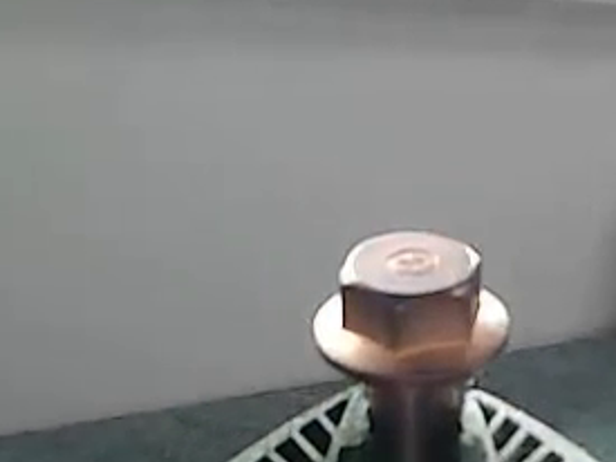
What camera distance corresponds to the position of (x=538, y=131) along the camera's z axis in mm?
620

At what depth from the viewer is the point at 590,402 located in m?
0.605

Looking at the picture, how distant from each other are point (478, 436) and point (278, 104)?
0.433 m

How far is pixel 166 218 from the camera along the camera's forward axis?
1.748 ft

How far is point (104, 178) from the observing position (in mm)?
512

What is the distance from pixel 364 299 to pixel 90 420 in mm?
470

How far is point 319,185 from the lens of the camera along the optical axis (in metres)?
0.565

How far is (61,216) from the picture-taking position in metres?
0.509

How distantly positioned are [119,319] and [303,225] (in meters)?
0.110

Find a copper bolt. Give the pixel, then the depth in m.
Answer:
(411, 458), 0.117 m

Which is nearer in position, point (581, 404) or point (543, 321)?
point (581, 404)

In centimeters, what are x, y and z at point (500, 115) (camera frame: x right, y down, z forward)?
(11.6, -7.0, 60.3)

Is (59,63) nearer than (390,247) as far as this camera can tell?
No

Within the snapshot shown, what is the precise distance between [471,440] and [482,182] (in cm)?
50.9

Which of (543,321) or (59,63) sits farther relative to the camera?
(543,321)

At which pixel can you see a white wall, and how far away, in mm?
[70, 169], 503 mm

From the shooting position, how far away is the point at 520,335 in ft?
2.209

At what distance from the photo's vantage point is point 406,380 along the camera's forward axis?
0.109 m

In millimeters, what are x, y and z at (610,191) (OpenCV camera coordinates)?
(204, -27, 665)
